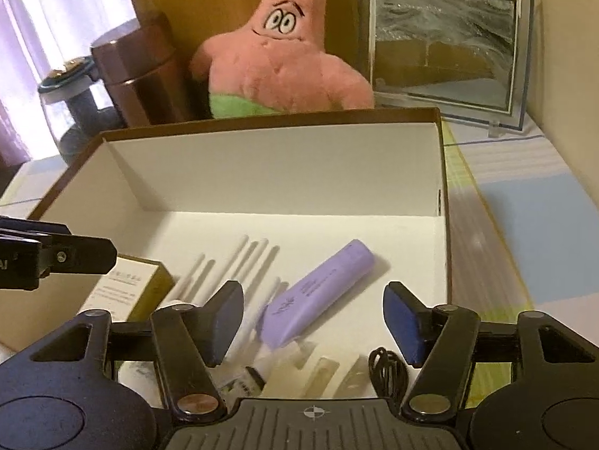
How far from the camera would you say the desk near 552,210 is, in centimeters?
The depth is 33.6cm.
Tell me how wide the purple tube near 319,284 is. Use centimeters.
The purple tube near 319,284: about 3.2cm.
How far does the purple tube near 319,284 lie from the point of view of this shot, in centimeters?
Roughly 30.3cm from the viewpoint.
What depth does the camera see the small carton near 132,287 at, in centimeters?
Estimated at 31.5cm.
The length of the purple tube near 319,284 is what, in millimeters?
Approximately 111mm.
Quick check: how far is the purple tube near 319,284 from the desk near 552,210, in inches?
About 9.4in.
